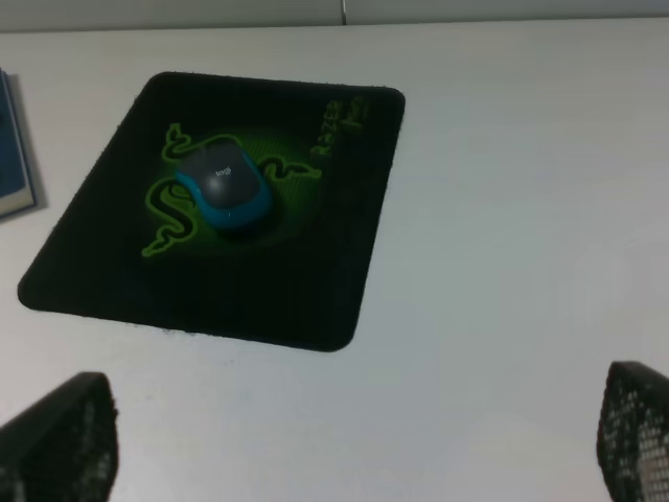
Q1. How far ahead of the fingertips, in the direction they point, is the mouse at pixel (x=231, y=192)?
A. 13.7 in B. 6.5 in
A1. A. 13.7 in

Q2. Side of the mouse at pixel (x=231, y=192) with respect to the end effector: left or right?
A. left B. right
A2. A. left

